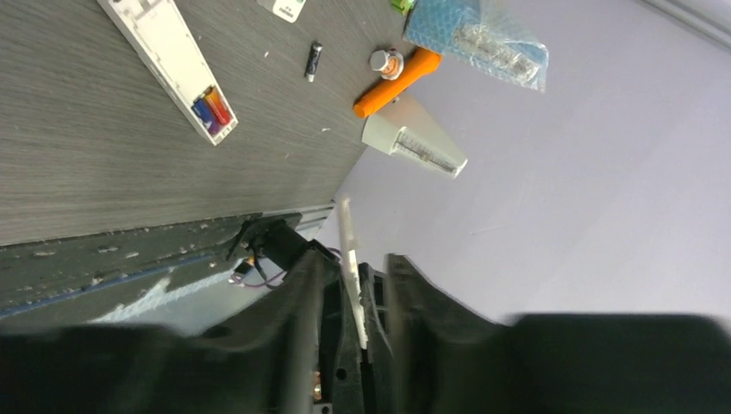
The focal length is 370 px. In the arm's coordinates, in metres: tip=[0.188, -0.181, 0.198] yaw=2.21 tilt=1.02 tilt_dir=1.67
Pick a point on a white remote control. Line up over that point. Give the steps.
White remote control: at (168, 60)
Spot straight below the gripper: (36, 24)
Offset right in the image ≈ 0.031 m
Offset up in the image ≈ -0.043 m
Image right, in the arm's axes = (cos(yaw), sin(yaw)) = (cos(2.21), sin(2.21)) = (-0.597, 0.803)
Image up, in the arm's axes = (-sin(yaw), cos(yaw)) = (-0.803, -0.597)
Move = offset right × image right + offset up × image up = 0.031 × (-0.597, 0.803) + (-0.043) × (-0.803, -0.597) = (0.016, 0.051) m
Target = tip + move = (0.188, -0.181) + (0.016, 0.051) = (0.204, -0.130) m
Distance to move = √(0.016² + 0.051²) = 0.053 m
Lined up before the move (within 0.02 m)? 0.053 ≥ 0.02, so no
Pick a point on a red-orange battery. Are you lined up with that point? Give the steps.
Red-orange battery: at (219, 108)
Spot straight below the gripper: (36, 24)
Offset right in the image ≈ 0.040 m
Offset up in the image ≈ -0.113 m
Image right, in the arm's axes = (cos(yaw), sin(yaw)) = (cos(2.21), sin(2.21)) = (-0.597, 0.803)
Image up, in the arm's axes = (-sin(yaw), cos(yaw)) = (-0.803, -0.597)
Move = offset right × image right + offset up × image up = 0.040 × (-0.597, 0.803) + (-0.113) × (-0.803, -0.597) = (0.067, 0.100) m
Target = tip + move = (0.188, -0.181) + (0.067, 0.100) = (0.255, -0.081) m
Distance to move = √(0.067² + 0.100²) = 0.120 m
Lined up (within 0.02 m)? 0.120 ≥ 0.02, so no
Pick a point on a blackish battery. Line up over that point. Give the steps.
Blackish battery: at (314, 60)
Spot straight below the gripper: (36, 24)
Offset right in the image ≈ 0.158 m
Offset up in the image ≈ -0.198 m
Image right, in the arm's axes = (cos(yaw), sin(yaw)) = (cos(2.21), sin(2.21)) = (-0.597, 0.803)
Image up, in the arm's axes = (-sin(yaw), cos(yaw)) = (-0.803, -0.597)
Move = offset right × image right + offset up × image up = 0.158 × (-0.597, 0.803) + (-0.198) × (-0.803, -0.597) = (0.065, 0.245) m
Target = tip + move = (0.188, -0.181) + (0.065, 0.245) = (0.253, 0.064) m
Distance to move = √(0.065² + 0.245²) = 0.253 m
Lined up before the move (within 0.02 m)? 0.253 ≥ 0.02, so no
